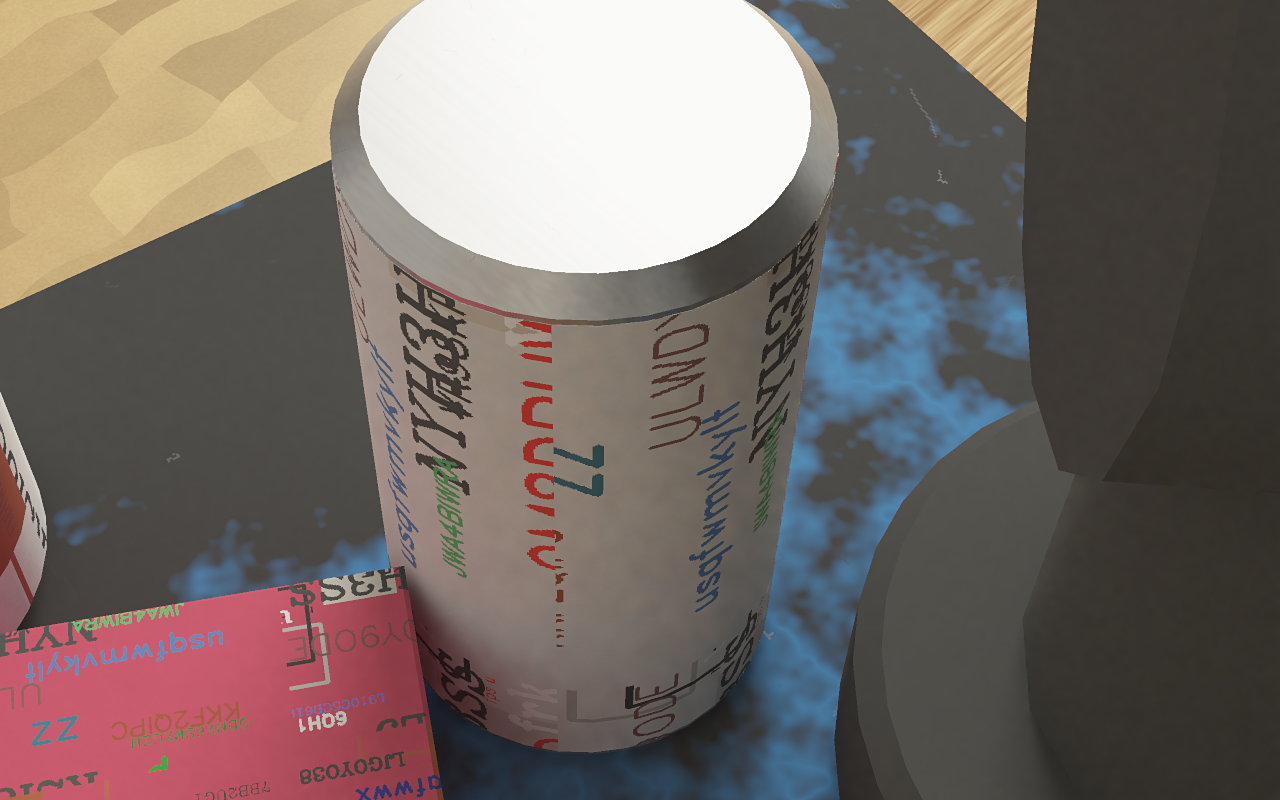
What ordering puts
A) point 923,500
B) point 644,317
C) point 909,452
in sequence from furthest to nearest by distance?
1. point 909,452
2. point 923,500
3. point 644,317

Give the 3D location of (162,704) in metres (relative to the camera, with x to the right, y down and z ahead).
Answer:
(-0.071, 0.045, 0.282)

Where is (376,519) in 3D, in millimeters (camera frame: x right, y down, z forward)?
(-49, 22, 350)

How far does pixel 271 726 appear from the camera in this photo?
280mm

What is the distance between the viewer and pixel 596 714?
30.7 centimetres

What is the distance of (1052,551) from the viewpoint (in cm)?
28.1

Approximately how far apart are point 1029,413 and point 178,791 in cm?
15.3

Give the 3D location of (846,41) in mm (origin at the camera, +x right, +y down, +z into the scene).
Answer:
(47, -81, 432)

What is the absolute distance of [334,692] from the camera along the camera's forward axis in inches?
11.17

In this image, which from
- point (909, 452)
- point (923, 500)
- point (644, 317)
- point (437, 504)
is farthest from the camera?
point (909, 452)

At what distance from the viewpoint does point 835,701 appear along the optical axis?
0.330m

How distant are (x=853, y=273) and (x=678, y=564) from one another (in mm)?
129

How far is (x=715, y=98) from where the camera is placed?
0.245m

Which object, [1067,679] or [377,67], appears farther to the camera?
[1067,679]

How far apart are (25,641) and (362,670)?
0.051 meters

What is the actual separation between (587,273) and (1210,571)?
0.273 ft

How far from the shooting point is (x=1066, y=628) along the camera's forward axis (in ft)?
0.886

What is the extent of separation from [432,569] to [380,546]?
60 millimetres

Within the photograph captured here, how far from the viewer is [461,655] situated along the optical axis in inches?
11.95

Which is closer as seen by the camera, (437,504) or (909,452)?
(437,504)

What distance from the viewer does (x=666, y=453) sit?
9.95 inches

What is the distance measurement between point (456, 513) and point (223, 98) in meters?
0.180
